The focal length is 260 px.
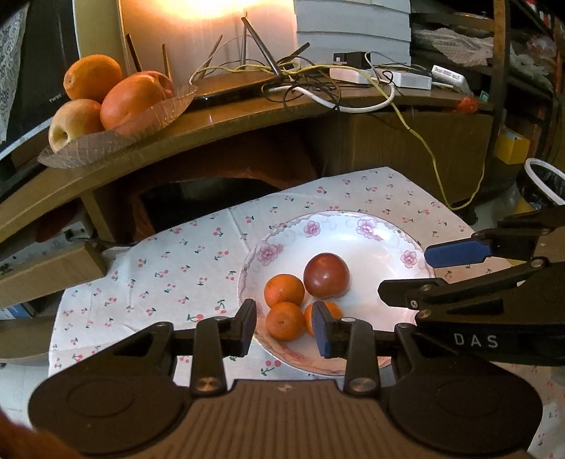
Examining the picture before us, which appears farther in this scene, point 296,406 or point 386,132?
point 386,132

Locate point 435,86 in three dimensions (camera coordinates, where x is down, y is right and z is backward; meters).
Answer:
(-0.411, 0.392, -0.510)

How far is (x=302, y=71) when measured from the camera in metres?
0.402

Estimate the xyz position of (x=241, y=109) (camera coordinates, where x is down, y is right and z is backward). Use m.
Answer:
(-0.183, -0.059, -0.321)

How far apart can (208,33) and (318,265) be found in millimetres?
628

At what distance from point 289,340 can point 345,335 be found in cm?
11.3

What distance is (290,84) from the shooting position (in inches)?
15.02

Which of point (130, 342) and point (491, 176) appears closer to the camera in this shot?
point (130, 342)

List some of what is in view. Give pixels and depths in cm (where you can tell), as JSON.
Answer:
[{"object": "bin", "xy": [544, 184]}, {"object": "wooden shelf", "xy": [247, 117], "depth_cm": 29.5}, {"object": "dark red fruit", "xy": [326, 274], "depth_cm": 22.2}]

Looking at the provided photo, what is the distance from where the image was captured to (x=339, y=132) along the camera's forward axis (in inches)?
16.35

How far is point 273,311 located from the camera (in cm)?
20.4

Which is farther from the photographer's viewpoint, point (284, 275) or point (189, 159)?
point (189, 159)

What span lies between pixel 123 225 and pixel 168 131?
16.4cm

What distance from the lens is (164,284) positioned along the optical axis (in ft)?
0.929

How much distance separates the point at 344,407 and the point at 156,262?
1.026 feet

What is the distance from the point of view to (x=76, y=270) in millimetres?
273

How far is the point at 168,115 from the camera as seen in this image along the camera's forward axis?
0.264 meters

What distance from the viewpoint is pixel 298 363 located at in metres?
0.177
